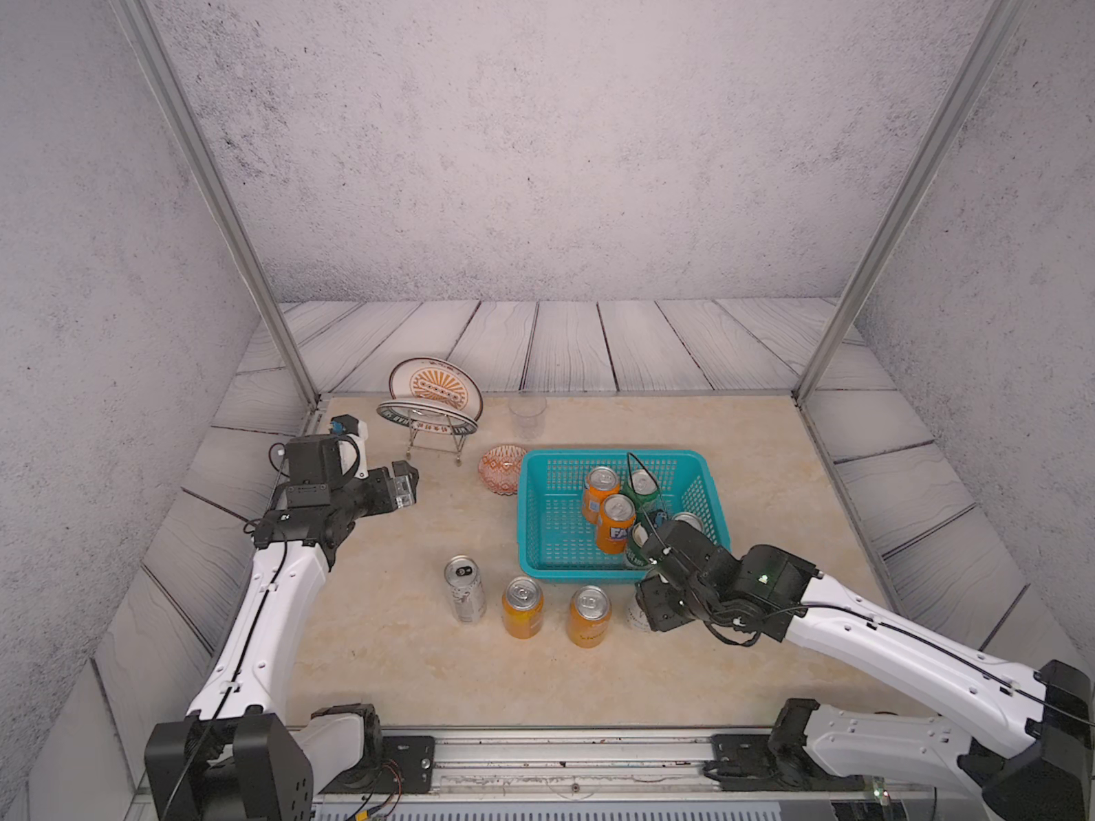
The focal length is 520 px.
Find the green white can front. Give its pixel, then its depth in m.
(635, 556), 0.866 m
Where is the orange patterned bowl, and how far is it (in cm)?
(499, 466), 107.7 cm
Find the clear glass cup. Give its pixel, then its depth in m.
(528, 421), 1.155 m
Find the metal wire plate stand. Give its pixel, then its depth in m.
(445, 433), 1.109 m
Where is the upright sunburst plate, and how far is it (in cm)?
(428, 379), 105.5 cm
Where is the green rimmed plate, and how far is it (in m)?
(416, 414), 1.026 m
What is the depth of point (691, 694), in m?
0.812
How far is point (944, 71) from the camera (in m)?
0.780
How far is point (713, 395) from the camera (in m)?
1.252
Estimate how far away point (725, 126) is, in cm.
83.6
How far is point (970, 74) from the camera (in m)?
0.763
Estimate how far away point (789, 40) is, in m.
0.751
